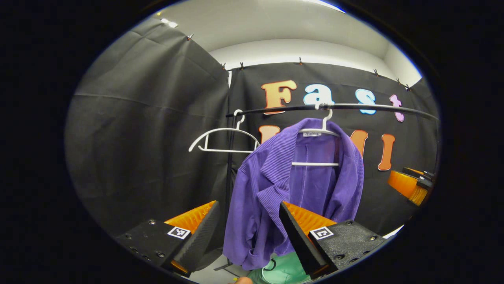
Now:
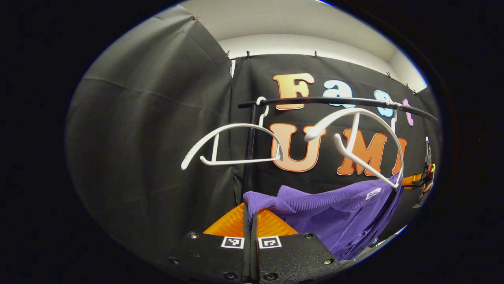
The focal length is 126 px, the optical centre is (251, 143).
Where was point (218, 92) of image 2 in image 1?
[217, 102]
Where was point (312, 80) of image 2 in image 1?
[295, 86]
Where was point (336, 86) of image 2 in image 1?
[316, 90]
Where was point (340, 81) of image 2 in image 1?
[321, 84]
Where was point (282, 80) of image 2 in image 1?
[268, 89]
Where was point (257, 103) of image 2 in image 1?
[234, 114]
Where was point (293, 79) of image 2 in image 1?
[278, 87]
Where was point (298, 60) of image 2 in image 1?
[284, 68]
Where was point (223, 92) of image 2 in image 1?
[222, 101]
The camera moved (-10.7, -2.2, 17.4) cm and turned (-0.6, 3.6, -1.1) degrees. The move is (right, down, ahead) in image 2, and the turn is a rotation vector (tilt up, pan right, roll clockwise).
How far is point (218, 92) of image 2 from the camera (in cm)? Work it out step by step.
Match in image 1: (217, 102)
Lens distortion: too large to triangulate
Estimated depth ≈ 65.2 cm
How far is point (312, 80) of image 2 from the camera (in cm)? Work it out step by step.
Match in image 1: (295, 86)
Lens distortion: too large to triangulate
Estimated depth ≈ 63.0 cm
